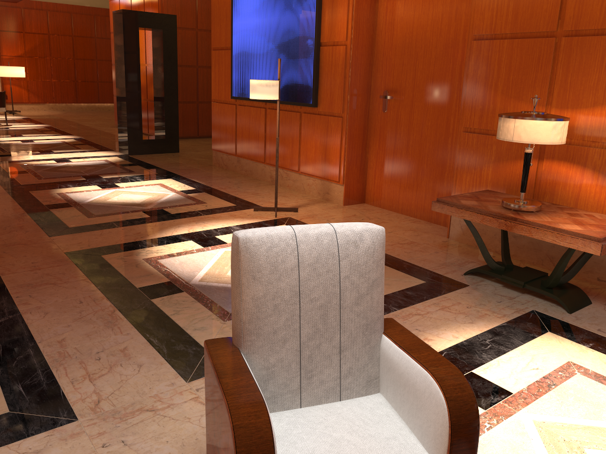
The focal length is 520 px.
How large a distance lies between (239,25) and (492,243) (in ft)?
15.6

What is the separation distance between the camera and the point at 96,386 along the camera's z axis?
2498 millimetres

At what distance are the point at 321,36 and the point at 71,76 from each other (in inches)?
629

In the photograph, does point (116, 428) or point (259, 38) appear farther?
point (259, 38)

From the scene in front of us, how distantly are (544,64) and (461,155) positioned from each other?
105 cm

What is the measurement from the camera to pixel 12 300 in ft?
11.1

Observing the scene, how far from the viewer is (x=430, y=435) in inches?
62.8

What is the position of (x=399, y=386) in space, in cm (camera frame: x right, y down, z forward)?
(33, 61, 177)

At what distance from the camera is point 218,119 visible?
27.4ft

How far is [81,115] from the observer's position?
17533 millimetres

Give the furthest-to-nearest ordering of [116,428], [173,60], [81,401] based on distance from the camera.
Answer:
[173,60], [81,401], [116,428]

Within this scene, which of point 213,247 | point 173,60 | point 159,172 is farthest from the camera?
point 173,60

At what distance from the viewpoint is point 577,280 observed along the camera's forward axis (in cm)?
412

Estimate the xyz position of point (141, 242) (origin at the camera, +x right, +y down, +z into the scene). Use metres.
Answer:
(-1.43, 0.32, 4.64)

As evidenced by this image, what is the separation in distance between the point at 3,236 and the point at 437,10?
15.2ft

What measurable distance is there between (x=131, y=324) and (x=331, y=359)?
174cm

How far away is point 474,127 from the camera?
15.3ft

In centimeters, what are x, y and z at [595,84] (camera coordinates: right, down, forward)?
(214, -89, 384)

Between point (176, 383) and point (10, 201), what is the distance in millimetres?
4365

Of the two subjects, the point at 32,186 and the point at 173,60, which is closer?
the point at 32,186

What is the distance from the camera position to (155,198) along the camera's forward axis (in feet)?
20.6

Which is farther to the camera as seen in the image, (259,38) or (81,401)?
(259,38)

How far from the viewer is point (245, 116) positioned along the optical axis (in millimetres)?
7706
